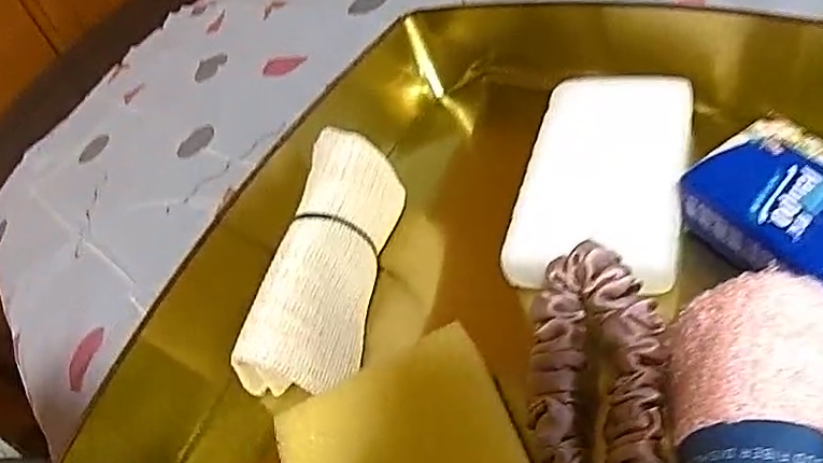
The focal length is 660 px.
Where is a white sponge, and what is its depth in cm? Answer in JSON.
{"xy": [602, 180], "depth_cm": 22.7}
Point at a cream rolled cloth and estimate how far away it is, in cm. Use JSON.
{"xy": [323, 277], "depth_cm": 23.0}
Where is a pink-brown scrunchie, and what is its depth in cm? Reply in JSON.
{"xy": [602, 406], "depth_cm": 18.6}
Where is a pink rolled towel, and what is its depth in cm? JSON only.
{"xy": [764, 374], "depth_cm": 15.2}
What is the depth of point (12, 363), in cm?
76.3
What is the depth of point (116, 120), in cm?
45.4
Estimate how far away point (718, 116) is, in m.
0.268
